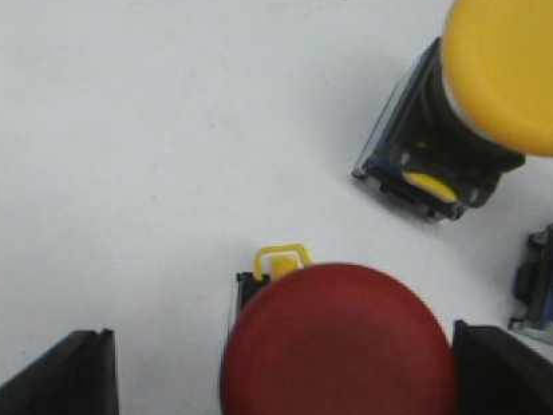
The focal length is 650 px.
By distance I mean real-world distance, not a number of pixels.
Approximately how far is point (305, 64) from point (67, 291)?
9.2 centimetres

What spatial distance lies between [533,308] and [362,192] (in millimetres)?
55

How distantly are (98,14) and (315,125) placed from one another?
0.069 metres

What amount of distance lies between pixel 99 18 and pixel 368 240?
0.324 feet

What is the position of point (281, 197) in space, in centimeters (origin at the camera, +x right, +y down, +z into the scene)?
(0.2, -0.3, 18.5)

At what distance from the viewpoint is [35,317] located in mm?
170

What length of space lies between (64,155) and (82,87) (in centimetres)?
2.0

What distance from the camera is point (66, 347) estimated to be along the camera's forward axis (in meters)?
0.106

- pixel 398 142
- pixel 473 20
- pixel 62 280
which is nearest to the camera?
pixel 473 20

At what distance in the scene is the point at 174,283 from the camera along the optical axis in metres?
0.176

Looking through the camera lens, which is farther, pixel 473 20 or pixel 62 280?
pixel 62 280

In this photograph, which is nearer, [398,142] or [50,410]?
[50,410]

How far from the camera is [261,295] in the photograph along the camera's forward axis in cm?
10.6

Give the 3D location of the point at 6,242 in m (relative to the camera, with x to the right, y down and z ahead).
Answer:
(-0.071, 0.009, 0.173)

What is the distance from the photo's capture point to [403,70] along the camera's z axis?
196 mm

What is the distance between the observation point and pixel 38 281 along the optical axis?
17.2cm

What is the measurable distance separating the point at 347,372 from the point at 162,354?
3.25 inches

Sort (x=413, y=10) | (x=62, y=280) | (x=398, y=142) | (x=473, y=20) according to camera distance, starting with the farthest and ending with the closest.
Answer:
(x=413, y=10)
(x=62, y=280)
(x=398, y=142)
(x=473, y=20)

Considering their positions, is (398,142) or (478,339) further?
(398,142)

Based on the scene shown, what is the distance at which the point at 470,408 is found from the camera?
10.9cm

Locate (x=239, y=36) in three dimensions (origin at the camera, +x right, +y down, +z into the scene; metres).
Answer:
(-0.011, -0.050, 0.192)

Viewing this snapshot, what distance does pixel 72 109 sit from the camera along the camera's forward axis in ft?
0.597

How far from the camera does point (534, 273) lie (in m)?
0.180
